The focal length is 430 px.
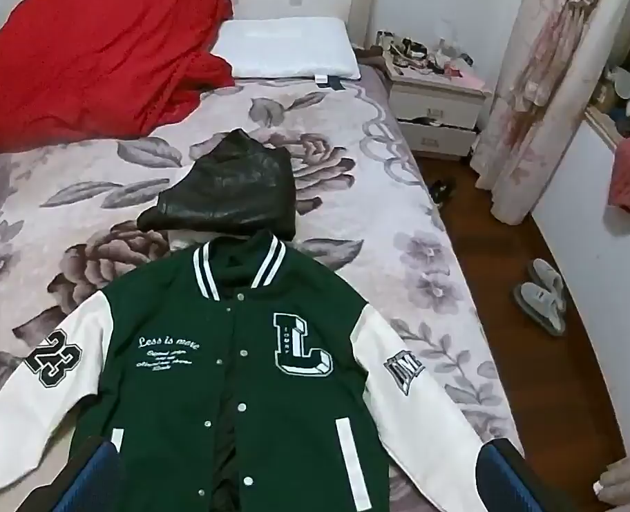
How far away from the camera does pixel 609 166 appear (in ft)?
4.12

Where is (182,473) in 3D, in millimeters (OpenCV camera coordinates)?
(-201, 322, 555)

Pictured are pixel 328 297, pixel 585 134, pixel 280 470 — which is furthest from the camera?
pixel 585 134

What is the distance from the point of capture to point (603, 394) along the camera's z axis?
129.2cm

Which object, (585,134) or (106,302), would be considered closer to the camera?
(106,302)

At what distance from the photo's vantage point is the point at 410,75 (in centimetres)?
162.6

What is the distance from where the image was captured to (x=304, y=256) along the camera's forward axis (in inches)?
33.04

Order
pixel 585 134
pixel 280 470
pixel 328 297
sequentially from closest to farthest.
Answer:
1. pixel 280 470
2. pixel 328 297
3. pixel 585 134

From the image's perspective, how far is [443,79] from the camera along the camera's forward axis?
5.454 feet

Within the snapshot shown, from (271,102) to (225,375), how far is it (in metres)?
0.93

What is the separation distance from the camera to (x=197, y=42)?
1251 mm

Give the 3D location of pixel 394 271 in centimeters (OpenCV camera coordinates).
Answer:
(17.1, 3.2, 90.3)

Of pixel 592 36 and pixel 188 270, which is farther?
pixel 592 36

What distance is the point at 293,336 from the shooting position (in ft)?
2.45

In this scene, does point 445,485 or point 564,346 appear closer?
point 445,485

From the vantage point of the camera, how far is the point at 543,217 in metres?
1.70

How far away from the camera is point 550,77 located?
129.2 centimetres

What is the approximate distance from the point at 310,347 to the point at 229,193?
13.16 inches

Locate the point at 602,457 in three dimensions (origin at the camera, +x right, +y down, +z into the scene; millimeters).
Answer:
(1040, 667, 1134)

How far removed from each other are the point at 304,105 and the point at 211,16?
51.1cm

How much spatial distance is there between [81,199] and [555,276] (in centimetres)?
168.5

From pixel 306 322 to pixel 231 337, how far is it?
0.14 meters

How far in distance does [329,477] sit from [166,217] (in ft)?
1.79
